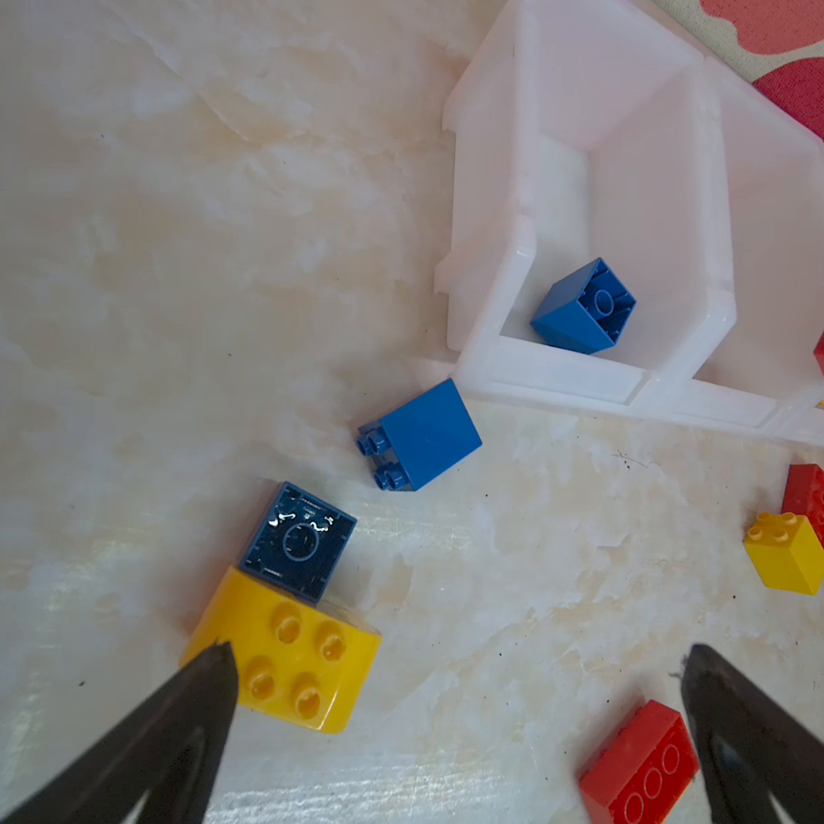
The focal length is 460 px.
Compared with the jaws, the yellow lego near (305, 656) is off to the left.
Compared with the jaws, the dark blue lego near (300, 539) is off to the left.
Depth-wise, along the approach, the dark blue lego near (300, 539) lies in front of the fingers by 77 millimeters.
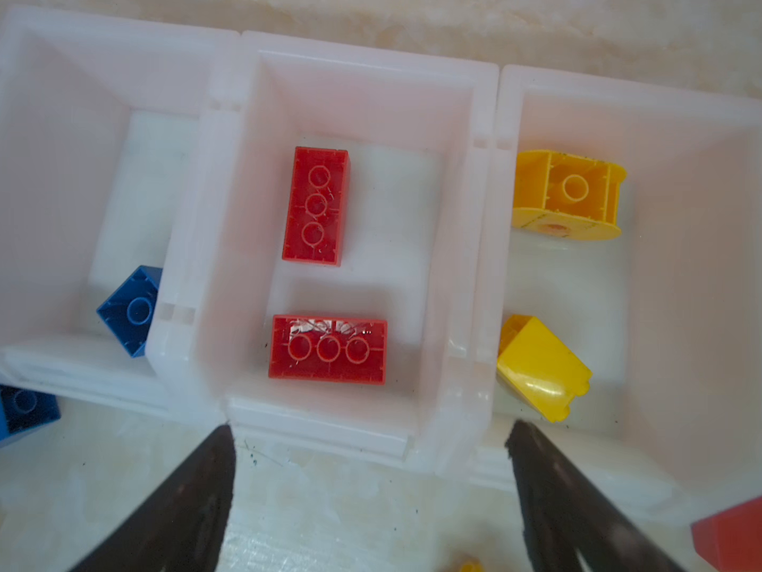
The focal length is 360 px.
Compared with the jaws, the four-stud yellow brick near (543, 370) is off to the right.
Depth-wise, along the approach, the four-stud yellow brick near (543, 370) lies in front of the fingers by 71 millimeters.
